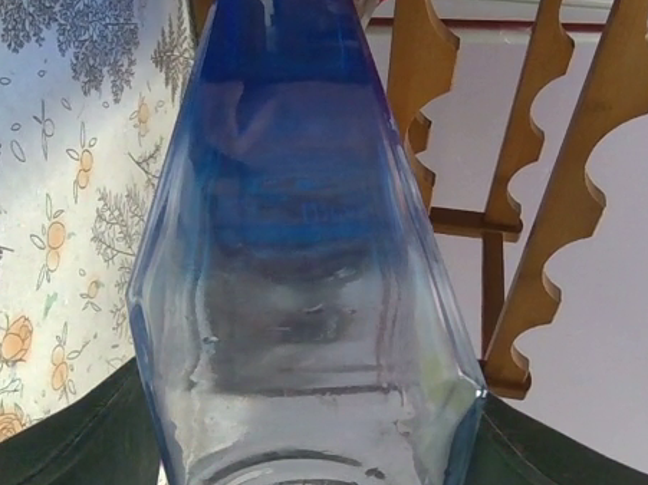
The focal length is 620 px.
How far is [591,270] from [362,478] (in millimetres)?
826

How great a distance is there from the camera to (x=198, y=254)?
11.4cm

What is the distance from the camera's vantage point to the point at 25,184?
0.22 m

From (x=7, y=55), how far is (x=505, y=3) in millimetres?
784

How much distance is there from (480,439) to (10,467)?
2.73 inches

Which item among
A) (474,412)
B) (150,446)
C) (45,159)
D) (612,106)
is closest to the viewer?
(474,412)

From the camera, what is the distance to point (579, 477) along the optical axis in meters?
0.08

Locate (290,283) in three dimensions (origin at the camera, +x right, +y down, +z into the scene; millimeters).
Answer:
(-6, 7, 110)

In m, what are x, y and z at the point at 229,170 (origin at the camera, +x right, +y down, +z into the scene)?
(-0.020, -0.015, 0.130)

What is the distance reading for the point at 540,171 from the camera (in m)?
0.88

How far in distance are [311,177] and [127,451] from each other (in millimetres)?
65

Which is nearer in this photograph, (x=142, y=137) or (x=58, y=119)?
(x=58, y=119)

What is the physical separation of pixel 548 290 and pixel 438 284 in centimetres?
38.7

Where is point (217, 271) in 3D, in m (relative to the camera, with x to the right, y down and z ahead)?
(-0.019, 0.005, 0.112)

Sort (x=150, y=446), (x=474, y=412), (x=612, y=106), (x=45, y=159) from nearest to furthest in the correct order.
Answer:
(x=474, y=412) → (x=150, y=446) → (x=45, y=159) → (x=612, y=106)

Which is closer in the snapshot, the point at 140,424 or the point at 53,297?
the point at 140,424

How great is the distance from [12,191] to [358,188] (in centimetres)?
13.9

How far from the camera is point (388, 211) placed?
0.410 ft

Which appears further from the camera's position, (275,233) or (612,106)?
(612,106)

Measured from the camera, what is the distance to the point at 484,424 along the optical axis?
0.325ft

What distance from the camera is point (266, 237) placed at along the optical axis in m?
0.12

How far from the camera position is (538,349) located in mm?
842

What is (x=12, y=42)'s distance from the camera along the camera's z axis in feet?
0.66
